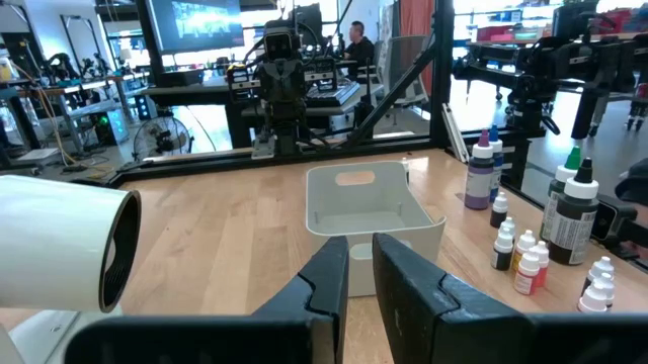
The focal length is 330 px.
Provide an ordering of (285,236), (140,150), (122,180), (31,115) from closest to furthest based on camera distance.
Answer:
1. (285,236)
2. (122,180)
3. (140,150)
4. (31,115)

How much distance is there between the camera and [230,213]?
1.821 feet

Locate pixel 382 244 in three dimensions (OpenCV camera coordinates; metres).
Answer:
(0.016, 0.017, 0.094)

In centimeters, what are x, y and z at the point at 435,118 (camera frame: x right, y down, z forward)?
(25.9, -15.9, 77.6)

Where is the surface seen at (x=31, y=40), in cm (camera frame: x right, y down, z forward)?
(-314.9, -154.9, 347.5)

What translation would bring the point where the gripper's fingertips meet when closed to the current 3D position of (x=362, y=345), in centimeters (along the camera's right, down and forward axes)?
(2.3, 12.5, 18.4)

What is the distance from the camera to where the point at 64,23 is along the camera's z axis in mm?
3688

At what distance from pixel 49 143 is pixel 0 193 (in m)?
4.503

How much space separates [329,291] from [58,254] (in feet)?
0.891

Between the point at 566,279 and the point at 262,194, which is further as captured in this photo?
the point at 262,194

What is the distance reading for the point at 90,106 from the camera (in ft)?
12.207

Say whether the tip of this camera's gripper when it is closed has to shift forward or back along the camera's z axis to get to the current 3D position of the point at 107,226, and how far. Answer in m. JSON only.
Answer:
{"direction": "forward", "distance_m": 0.150}

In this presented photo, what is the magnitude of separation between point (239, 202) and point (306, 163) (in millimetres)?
221

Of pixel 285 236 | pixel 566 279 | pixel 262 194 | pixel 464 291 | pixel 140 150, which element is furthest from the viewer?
pixel 140 150

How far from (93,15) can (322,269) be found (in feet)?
17.010

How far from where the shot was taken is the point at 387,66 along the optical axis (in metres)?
2.980

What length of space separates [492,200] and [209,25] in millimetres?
1355

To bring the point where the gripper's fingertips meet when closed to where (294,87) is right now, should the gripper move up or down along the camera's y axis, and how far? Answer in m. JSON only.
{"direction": "up", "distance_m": 0.186}

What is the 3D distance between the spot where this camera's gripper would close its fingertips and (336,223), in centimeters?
36.9

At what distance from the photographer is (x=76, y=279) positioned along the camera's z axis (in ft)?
0.811

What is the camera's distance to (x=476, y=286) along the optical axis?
35.1cm

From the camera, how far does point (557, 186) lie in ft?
1.239

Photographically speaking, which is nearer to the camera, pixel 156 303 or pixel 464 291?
pixel 464 291

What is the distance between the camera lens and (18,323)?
35.0 centimetres

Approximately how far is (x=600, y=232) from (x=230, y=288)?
1.469 ft

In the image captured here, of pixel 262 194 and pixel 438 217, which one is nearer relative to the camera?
pixel 438 217

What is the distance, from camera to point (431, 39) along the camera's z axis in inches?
27.87
